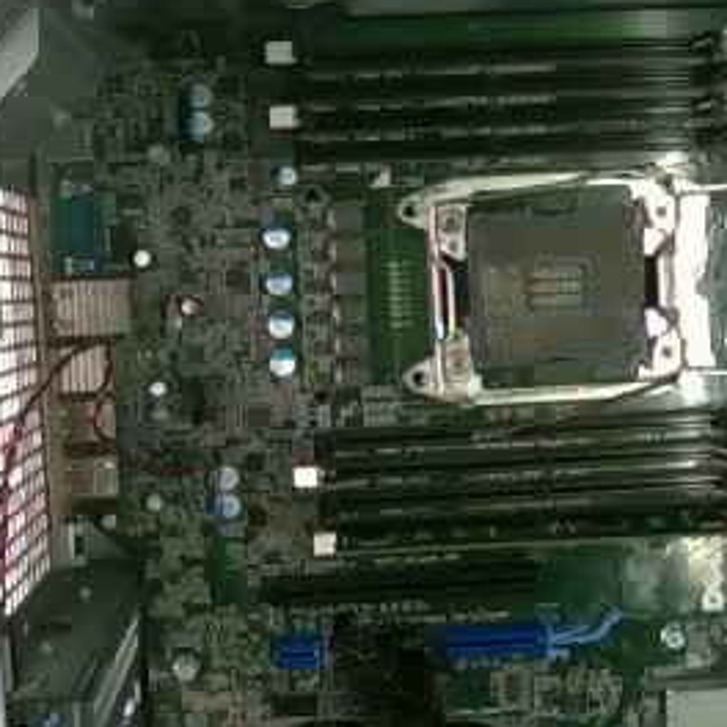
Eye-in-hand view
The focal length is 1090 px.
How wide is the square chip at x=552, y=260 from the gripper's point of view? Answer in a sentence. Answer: To grasp the square chip at x=552, y=260, the gripper must open about 2.3 in.
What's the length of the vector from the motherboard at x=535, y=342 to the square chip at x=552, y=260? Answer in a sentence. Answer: From the motherboard at x=535, y=342 to the square chip at x=552, y=260 it is 1.1 in.
